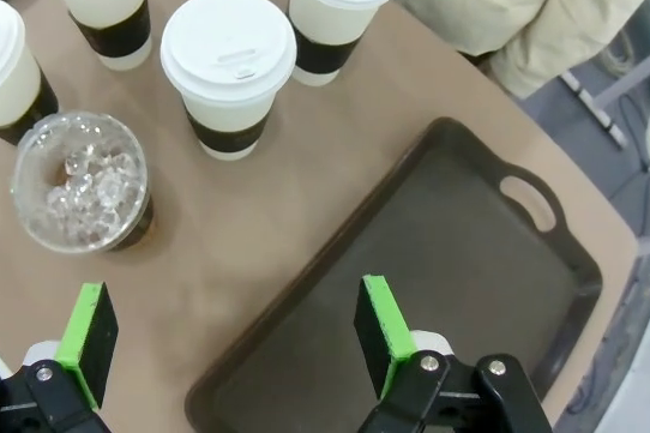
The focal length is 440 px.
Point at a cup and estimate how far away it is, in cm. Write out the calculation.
Pixel: (227, 54)
Edge pixels: (162, 40), (274, 95)
Span in the image = √((274 - 162)² + (95 - 40)²) = 125 px
Real span ≈ 8.1 cm
Depth = focal length × real span / span in the image = 440 × 8.1 / 125 = 28.5 cm
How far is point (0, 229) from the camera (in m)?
0.364
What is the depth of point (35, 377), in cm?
7.5
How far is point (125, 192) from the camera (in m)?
0.248
